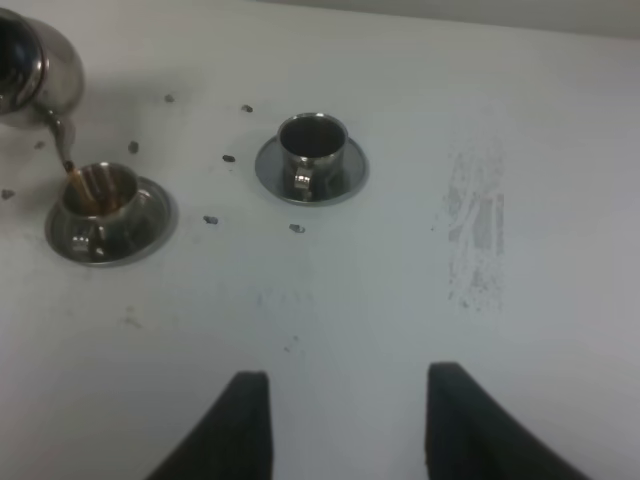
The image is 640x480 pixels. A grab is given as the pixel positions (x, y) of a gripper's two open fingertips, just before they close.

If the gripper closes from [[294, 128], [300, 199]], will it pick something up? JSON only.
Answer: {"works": true}

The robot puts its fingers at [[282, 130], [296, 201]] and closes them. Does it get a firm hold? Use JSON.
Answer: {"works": true}

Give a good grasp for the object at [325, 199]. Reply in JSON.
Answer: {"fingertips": [[261, 144], [360, 146]]}

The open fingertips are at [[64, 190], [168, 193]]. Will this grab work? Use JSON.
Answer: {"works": true}

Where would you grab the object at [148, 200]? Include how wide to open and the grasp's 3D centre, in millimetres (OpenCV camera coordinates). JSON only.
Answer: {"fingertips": [[46, 228], [158, 190]], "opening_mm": 87, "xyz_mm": [-168, -28, 475]}

